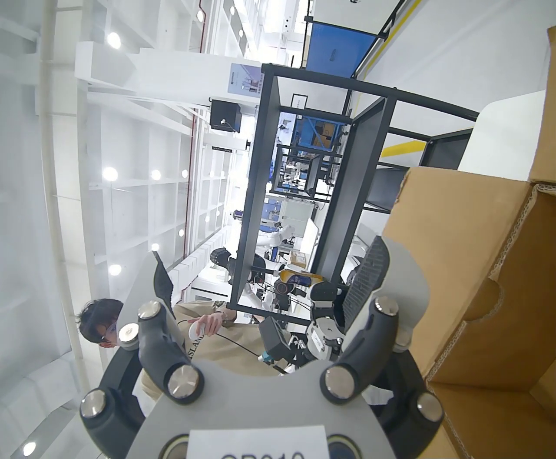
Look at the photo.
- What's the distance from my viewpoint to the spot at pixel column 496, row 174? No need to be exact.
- About 34 cm.
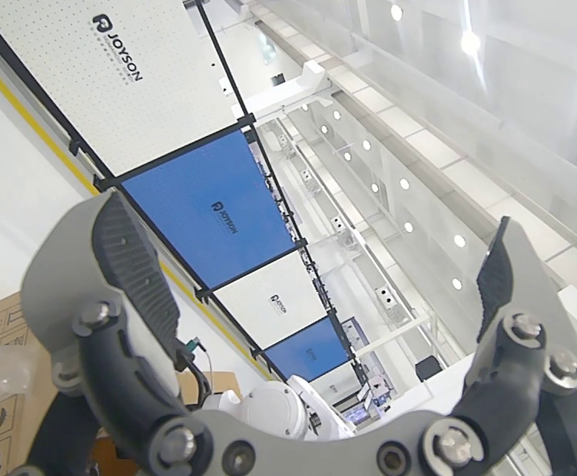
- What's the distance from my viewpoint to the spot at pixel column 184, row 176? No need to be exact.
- About 283 cm.
